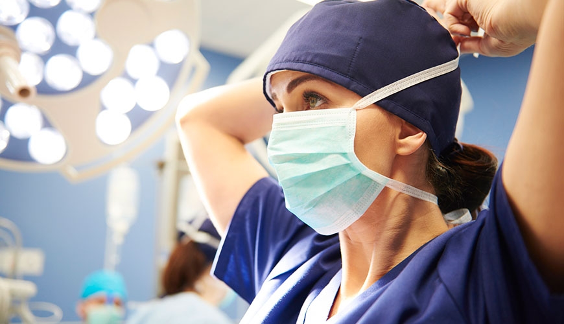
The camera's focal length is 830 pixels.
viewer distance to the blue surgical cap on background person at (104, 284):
339.2 cm
